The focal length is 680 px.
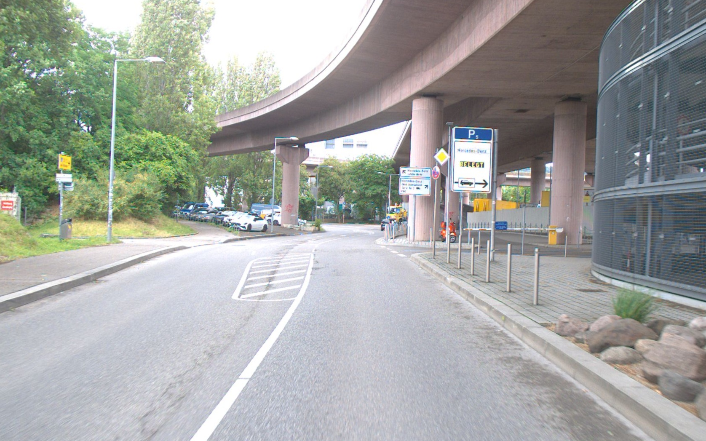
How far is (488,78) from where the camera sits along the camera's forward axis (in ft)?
123

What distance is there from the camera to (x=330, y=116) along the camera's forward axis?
217ft

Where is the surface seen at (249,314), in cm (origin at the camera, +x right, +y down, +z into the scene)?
(-165, 143, 1095)

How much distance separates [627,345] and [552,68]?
2963 centimetres

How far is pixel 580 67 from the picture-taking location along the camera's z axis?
111ft

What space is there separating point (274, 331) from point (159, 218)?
3824 cm

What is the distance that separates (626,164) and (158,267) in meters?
13.3

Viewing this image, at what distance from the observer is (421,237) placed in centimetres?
4261

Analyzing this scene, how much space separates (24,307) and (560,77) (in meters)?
31.8

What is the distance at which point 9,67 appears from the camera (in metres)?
46.9

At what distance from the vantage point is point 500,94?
4301 cm

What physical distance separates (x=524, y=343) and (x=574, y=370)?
5.38 ft

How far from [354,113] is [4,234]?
37683mm

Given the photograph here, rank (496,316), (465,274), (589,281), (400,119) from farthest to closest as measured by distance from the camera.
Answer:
(400,119) → (465,274) → (589,281) → (496,316)

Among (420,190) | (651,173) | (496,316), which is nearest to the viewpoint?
(496,316)

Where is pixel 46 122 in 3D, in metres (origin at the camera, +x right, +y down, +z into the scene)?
(-20.44, -6.24, 46.15)

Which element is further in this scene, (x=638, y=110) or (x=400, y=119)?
(x=400, y=119)

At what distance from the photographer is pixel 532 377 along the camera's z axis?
6.78m

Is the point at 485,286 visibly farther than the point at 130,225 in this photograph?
No

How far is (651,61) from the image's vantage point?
13738mm

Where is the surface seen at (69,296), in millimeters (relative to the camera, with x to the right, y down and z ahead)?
(-5487, 1404, 13392)

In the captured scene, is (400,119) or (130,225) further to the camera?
(400,119)

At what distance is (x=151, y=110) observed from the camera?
6300 cm
